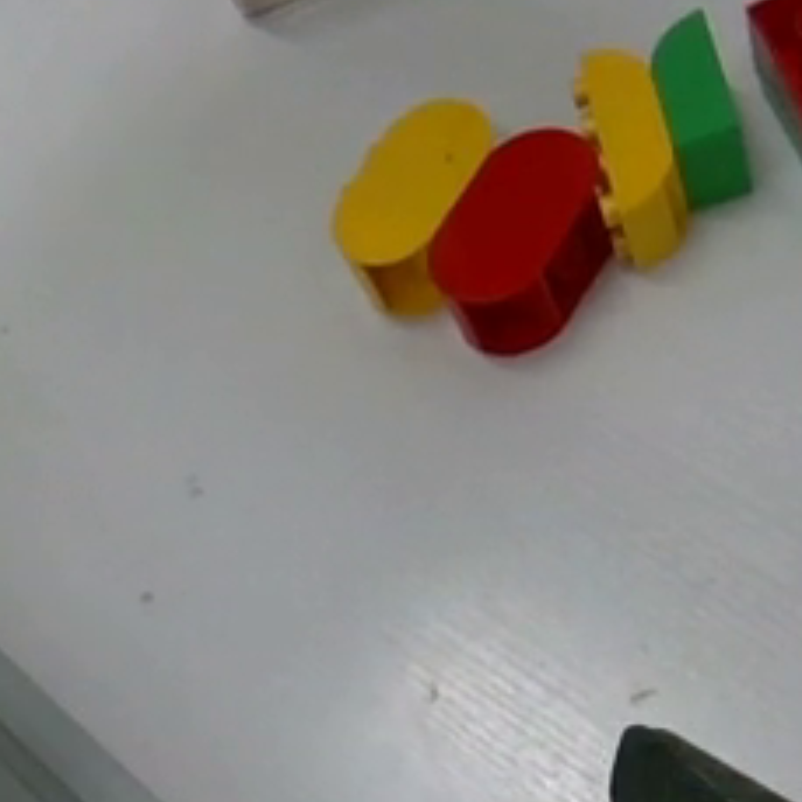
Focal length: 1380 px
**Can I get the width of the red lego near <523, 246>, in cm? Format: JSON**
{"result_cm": 4.8}

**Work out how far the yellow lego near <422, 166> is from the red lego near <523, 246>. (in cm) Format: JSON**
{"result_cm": 4.9}

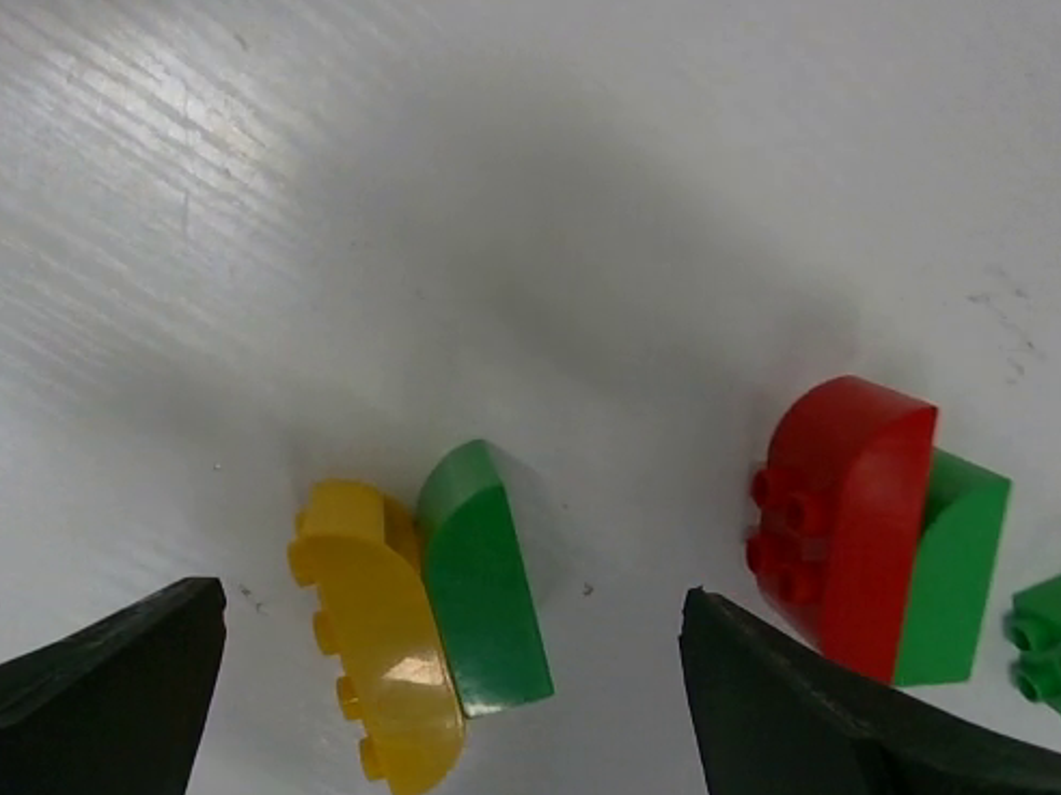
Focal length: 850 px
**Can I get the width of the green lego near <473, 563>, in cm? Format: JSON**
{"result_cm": 1.9}

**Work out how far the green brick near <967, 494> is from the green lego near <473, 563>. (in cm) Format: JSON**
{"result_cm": 10.2}

